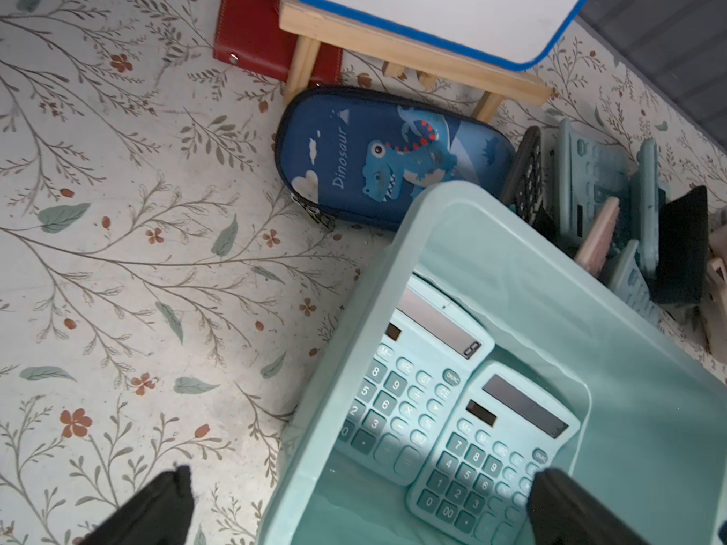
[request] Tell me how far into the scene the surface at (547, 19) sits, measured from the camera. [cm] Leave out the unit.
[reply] 27.5
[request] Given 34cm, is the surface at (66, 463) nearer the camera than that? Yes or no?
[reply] Yes.
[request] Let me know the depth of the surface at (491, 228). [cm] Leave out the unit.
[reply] 20.9
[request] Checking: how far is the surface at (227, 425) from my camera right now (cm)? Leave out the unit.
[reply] 27.5
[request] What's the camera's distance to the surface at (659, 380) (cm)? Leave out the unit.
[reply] 28.2
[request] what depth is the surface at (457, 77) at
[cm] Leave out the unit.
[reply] 28.3
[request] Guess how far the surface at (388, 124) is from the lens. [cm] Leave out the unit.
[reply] 31.2
